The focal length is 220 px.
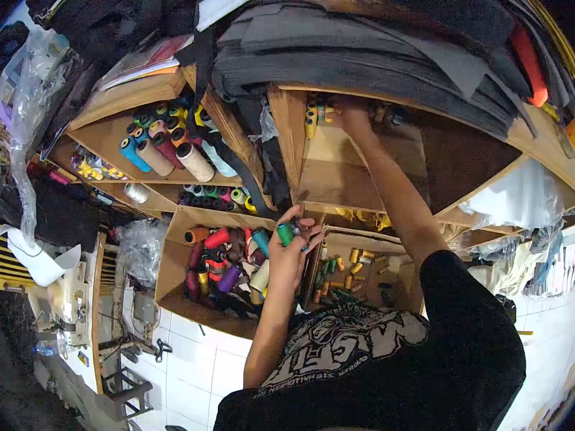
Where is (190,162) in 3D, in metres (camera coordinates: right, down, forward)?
(-0.192, -0.106, 0.403)

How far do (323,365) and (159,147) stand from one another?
0.508 metres

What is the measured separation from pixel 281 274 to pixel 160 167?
14.82 inches

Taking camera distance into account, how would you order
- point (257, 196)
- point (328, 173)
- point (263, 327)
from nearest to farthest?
1. point (263, 327)
2. point (257, 196)
3. point (328, 173)

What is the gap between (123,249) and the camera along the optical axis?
1.070 metres

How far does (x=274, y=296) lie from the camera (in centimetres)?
35.2

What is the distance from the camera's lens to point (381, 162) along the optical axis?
38.1 cm

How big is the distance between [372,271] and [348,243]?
15.6 cm

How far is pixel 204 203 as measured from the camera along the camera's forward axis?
699mm

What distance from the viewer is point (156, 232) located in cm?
104.6

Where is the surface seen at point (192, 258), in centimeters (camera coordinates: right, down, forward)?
(-37.8, 17.1, 80.8)

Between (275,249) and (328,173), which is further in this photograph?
(328,173)

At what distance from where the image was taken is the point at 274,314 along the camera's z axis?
0.349 m

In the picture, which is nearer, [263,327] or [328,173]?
[263,327]

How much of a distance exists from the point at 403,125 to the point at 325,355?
575 mm

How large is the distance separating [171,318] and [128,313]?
437 mm

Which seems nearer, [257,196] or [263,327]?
[263,327]

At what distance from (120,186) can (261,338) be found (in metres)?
0.868

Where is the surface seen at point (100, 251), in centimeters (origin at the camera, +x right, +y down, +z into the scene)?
(-88.8, 16.7, 76.0)

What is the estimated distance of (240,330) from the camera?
0.610m

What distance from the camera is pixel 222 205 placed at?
698mm

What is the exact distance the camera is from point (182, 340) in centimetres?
130.3

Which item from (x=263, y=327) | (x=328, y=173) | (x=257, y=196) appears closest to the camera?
(x=263, y=327)
